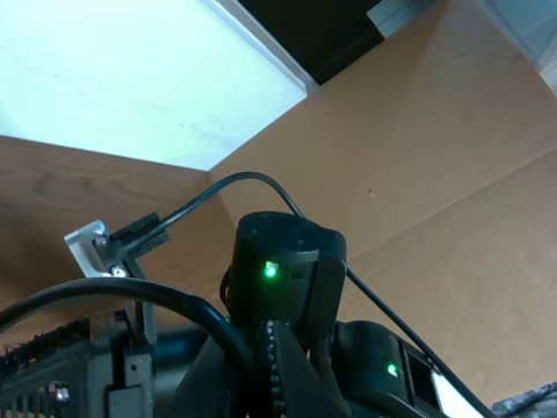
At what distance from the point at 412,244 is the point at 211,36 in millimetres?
624

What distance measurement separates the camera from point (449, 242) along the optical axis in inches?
34.20

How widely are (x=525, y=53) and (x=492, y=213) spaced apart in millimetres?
336

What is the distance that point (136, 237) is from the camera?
216mm

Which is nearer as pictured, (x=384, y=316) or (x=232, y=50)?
(x=232, y=50)

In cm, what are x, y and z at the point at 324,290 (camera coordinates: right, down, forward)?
(2.5, 4.5, 21.0)

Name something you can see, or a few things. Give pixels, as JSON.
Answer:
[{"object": "thick black arm wire", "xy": [50, 295]}]

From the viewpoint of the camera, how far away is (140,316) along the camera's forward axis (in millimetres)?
219

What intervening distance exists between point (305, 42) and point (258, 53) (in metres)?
0.188

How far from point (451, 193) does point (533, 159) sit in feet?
0.541

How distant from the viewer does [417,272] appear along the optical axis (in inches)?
35.12

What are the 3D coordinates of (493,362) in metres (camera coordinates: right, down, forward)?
(0.462, 0.332, 0.839)

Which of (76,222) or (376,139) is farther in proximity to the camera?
(376,139)

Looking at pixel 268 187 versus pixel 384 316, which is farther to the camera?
pixel 268 187

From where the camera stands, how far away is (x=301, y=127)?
98.6 centimetres

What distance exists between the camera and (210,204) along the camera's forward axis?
1.009 m

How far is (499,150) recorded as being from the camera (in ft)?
2.735

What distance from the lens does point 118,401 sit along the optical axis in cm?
17.9
